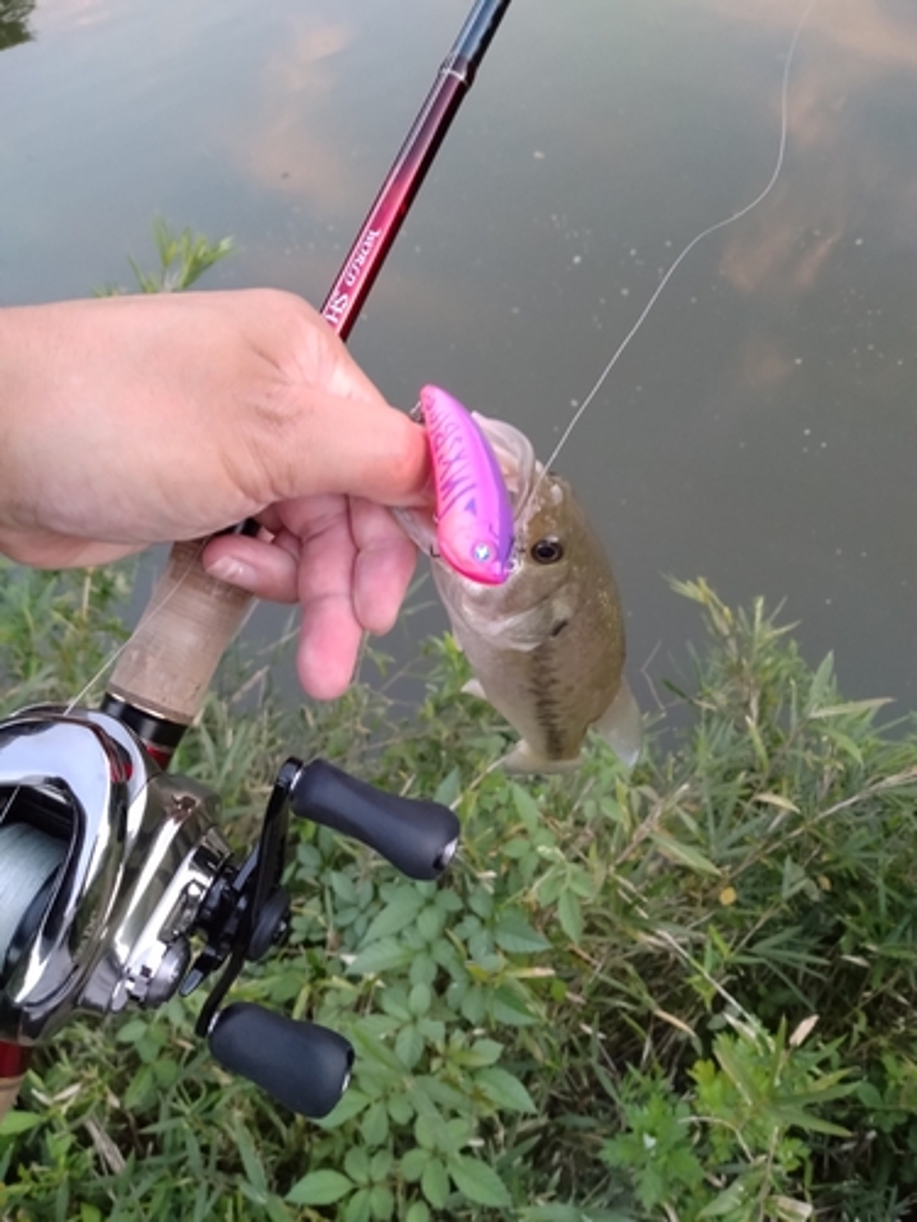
Work out how long the pink lure is. Give it in mm. Roughly is fine. Answer: 57 millimetres
How wide is the pink lure where the fingers would close on it? Give it in mm. Roughly is fine. Answer: 19 millimetres
Can I get the width of the largemouth bass? Give it in mm. Roughly is fine. Answer: 61 millimetres
Give me the depth of the pink lure. Give it in mm. Roughly is fine. Answer: 402 millimetres
To grasp the cork rod grip, what opening width is needed? Give it in mm. Roughly is fine. Answer: 28 millimetres
